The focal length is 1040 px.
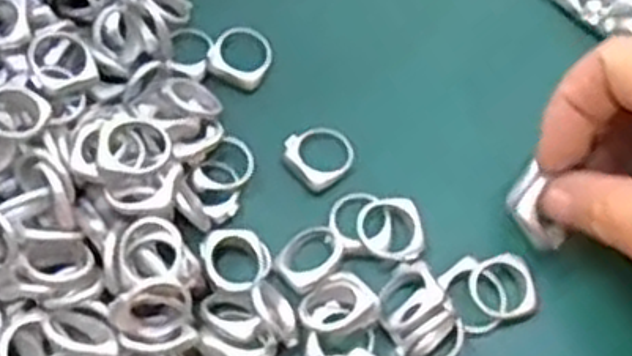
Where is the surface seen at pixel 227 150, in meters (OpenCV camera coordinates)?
(-0.030, -0.009, 0.355)

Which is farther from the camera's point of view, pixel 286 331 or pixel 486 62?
pixel 486 62

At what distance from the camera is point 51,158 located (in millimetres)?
317

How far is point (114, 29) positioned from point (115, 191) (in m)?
0.073

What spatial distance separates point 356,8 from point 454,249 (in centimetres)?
10.2

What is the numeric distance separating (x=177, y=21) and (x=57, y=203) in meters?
0.095

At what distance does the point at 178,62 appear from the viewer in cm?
37.1

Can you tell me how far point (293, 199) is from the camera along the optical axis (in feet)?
1.156

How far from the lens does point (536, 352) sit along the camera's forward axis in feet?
1.090

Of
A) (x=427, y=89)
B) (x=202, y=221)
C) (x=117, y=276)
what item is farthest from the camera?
(x=427, y=89)

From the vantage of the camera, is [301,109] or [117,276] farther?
[301,109]

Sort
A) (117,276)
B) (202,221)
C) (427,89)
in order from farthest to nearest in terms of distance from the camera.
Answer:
(427,89) → (202,221) → (117,276)

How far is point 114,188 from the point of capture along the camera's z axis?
1.047 ft

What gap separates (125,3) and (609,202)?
0.581 feet

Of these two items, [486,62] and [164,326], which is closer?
[164,326]

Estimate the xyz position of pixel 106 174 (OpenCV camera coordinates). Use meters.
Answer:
(-0.064, -0.001, 0.314)

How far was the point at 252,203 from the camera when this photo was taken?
35.0cm

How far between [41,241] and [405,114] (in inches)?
5.30

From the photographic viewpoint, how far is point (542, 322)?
335mm

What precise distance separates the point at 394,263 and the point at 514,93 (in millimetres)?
79

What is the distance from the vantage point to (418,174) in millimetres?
358

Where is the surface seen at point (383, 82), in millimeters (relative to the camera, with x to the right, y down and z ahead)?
(24, -34, 373)

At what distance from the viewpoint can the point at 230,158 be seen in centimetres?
35.4
